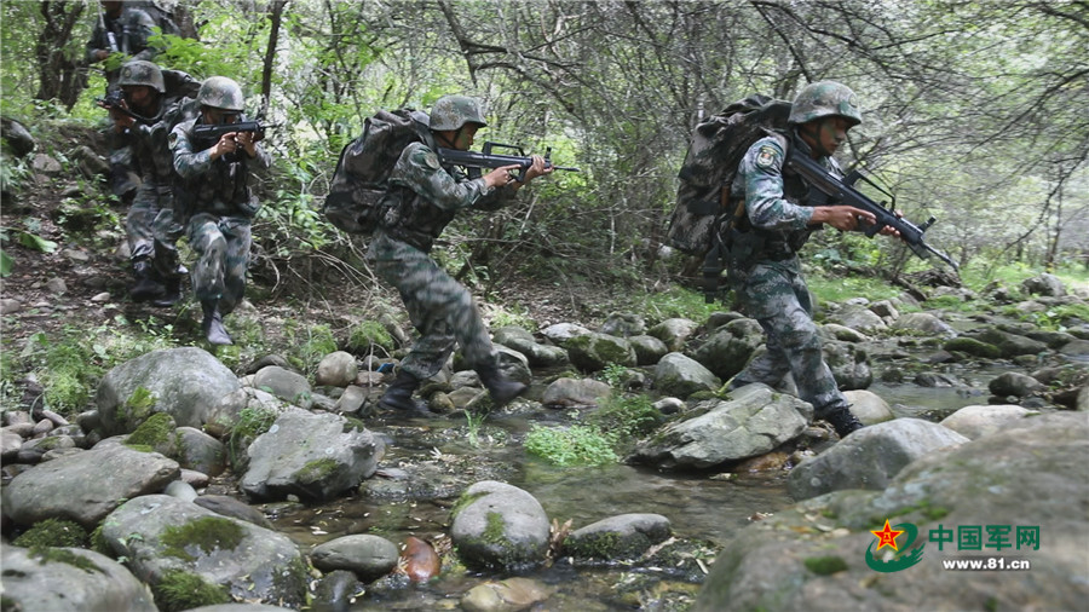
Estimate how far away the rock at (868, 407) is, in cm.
508.2
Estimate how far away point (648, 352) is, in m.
7.19
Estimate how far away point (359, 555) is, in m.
2.92
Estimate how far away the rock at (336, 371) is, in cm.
599.6
